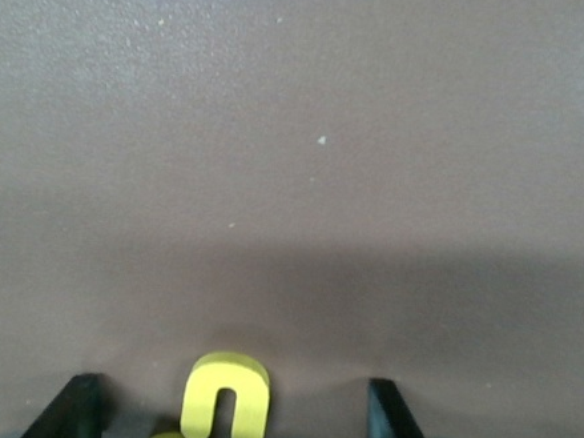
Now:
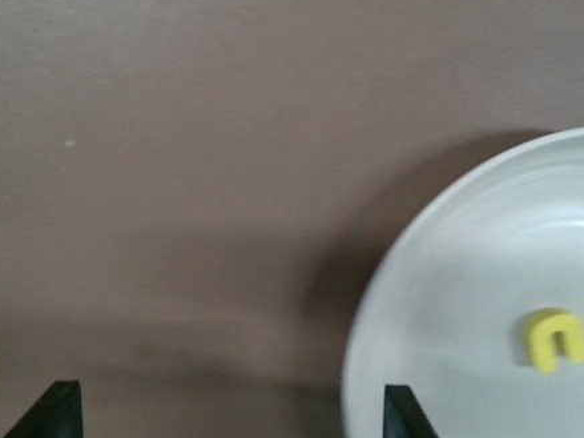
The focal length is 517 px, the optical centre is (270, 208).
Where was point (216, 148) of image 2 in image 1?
[533, 131]
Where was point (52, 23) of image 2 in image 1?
out of view
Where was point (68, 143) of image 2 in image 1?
[319, 140]
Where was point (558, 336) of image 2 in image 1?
out of view
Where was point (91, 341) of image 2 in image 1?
[355, 426]
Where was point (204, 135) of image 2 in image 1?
[515, 113]
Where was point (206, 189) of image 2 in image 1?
[521, 193]
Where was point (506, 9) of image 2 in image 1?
out of view
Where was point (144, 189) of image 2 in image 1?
[430, 200]
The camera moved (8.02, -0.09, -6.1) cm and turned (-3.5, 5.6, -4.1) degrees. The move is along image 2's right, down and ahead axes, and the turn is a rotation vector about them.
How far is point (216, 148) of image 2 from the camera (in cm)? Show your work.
Match in image 1: (533, 131)
Lens distortion: small
With the camera's turn undone = (533, 131) rotated by (3.5, -5.6, 4.1) degrees = (480, 119)
Disparity in x = 480 - 216 = 264 px
Pixels from centre = 480 - 270 = 210 px
Depth = (focal length * move right - pixels from centre * move ahead) / disparity = (517 * 8.02 - 210 * (-6.1)) / 264 = (4146.34 - (-1281)) / 264 = 5427.34 / 264 = 20.6 cm
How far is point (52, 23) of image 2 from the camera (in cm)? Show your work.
Match in image 1: out of view, so can't triangulate
Estimated depth: about 19.3 cm
